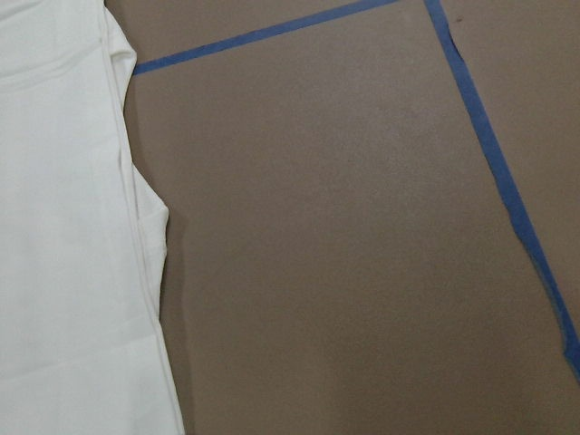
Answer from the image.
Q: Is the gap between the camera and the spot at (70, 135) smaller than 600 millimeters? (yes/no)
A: yes
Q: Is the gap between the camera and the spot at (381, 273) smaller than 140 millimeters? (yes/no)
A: no
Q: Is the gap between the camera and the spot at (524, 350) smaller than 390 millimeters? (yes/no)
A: yes
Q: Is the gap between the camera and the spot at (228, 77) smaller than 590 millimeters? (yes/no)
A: yes
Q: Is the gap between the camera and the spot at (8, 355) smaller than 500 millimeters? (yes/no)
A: yes
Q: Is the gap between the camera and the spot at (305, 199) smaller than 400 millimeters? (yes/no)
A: yes
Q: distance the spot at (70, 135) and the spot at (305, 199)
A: 188 millimeters
